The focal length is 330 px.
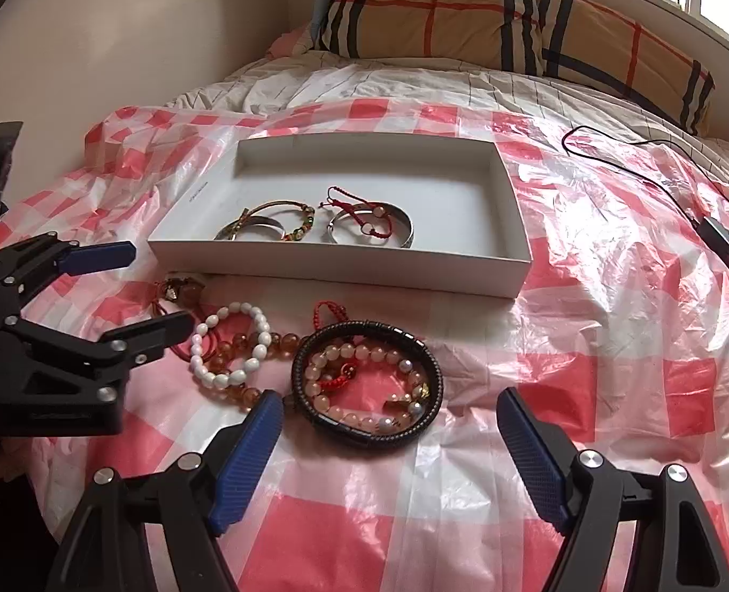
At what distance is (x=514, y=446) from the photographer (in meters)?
0.090

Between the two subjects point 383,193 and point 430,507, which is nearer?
point 430,507

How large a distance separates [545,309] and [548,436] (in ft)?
0.458

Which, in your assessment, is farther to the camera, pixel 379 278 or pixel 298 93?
pixel 298 93

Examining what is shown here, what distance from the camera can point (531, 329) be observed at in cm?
18.8

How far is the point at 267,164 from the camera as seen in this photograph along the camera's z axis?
35.0cm

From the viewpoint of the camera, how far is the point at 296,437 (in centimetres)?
15.0

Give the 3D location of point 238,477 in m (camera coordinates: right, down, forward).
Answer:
(-0.035, 0.048, 0.074)

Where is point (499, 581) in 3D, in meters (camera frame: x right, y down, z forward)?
(0.051, 0.113, 0.084)

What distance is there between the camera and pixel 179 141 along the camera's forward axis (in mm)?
378

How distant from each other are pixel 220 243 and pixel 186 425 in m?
0.124

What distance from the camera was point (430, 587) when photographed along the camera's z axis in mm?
88

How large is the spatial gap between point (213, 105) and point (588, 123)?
30.60 inches

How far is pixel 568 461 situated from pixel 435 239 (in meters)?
0.204

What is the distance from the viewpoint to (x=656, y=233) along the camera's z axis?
21.4 cm

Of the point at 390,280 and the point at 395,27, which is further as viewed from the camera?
the point at 395,27

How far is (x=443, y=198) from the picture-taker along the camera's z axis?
0.938ft
